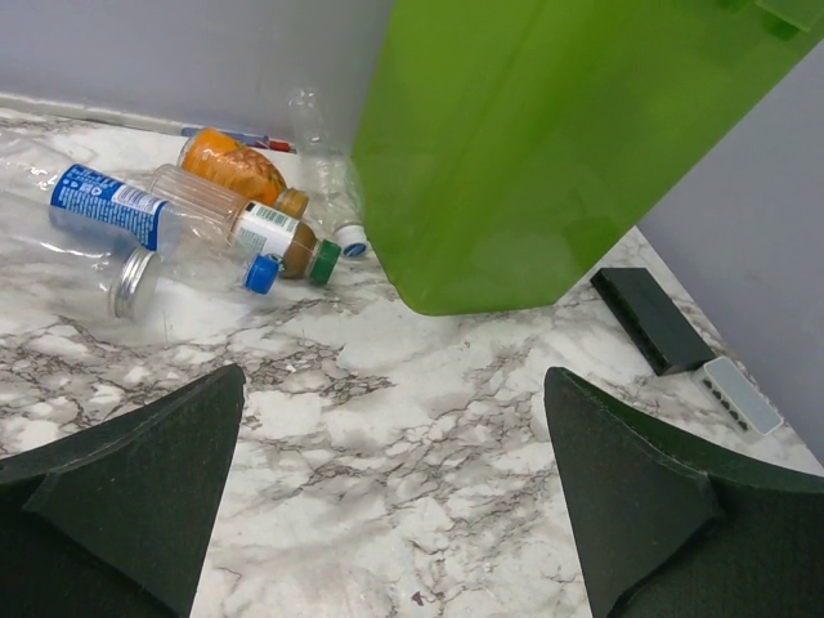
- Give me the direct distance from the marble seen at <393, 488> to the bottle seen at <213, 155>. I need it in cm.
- 33 cm
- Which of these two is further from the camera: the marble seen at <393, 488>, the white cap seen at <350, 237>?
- The white cap
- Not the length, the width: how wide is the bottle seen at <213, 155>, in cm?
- 4 cm
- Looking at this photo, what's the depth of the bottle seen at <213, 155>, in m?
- 0.46 m
